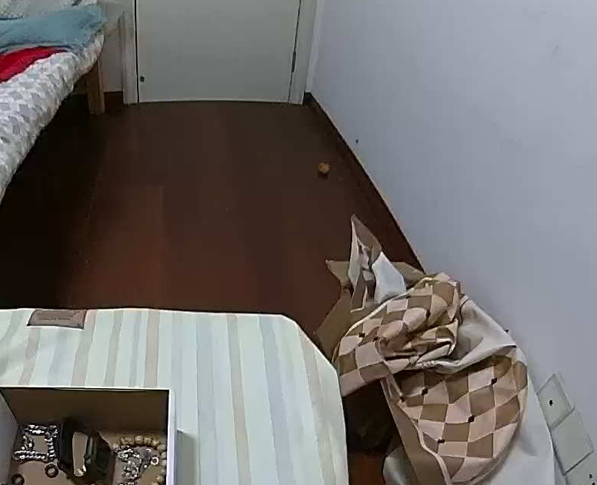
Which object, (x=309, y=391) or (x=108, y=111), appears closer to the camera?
(x=309, y=391)

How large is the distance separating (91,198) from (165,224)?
1.056ft

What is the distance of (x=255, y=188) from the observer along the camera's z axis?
1.76m

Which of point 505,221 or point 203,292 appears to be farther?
point 203,292

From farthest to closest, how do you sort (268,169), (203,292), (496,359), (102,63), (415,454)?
1. (102,63)
2. (268,169)
3. (203,292)
4. (496,359)
5. (415,454)

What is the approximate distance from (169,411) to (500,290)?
33.30 inches

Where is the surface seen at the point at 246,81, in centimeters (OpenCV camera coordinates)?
(-24.8, -87.5, 243.5)

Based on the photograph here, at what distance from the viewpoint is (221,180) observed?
176.8cm

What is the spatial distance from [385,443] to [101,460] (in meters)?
0.67

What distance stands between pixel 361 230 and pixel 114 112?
5.387ft

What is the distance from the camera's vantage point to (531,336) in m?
0.88

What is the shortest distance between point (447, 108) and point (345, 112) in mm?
852

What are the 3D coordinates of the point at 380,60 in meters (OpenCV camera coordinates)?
(0.307, -0.671, 1.623)

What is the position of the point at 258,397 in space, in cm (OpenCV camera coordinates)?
(-4.2, 16.7, 49.2)

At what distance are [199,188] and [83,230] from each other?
0.46 metres

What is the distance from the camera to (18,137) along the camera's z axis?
1008 mm

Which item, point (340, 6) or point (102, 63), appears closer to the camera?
point (340, 6)

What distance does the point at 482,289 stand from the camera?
1.07m

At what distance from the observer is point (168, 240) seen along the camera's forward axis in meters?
1.43

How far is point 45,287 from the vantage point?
1.19 metres

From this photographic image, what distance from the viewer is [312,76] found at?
2.45m

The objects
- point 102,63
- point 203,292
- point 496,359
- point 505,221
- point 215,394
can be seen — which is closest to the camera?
point 215,394

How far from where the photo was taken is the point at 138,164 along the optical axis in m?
1.80
